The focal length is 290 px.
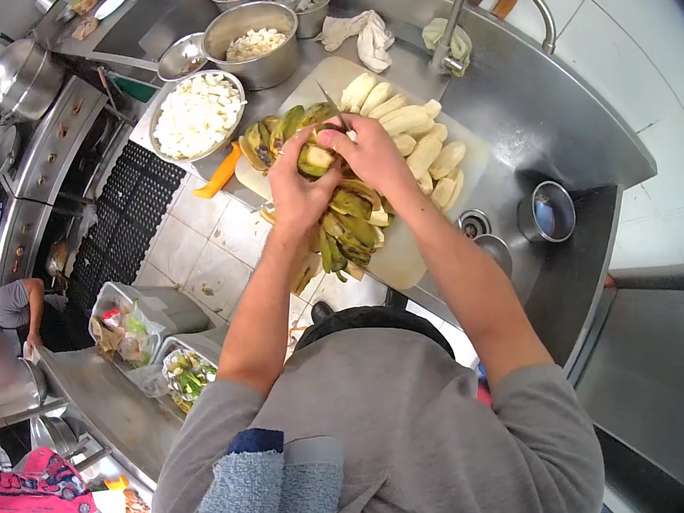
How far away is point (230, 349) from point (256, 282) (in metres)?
0.095

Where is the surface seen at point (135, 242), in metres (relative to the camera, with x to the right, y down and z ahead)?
(-1.135, -0.082, 1.329)

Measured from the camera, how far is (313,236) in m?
0.469

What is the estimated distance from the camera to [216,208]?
135.0cm

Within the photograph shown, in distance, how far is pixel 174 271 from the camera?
1.321 metres

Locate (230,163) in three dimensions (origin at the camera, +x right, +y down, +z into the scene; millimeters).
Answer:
(-205, -176, 501)

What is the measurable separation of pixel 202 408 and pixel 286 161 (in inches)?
12.18

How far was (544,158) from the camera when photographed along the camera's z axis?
25.83 inches

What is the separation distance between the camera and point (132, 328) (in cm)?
85.7

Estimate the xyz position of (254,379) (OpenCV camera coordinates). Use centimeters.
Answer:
(-10.8, 15.8, 34.0)

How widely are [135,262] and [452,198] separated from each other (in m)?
1.567

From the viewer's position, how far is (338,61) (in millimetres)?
498

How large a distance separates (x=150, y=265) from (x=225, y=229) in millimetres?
487

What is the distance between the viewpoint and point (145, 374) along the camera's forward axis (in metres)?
0.811

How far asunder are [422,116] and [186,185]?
1304mm

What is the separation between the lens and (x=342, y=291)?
1.303m

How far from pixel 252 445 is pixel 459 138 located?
1.882 ft

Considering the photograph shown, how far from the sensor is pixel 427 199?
1.077 ft
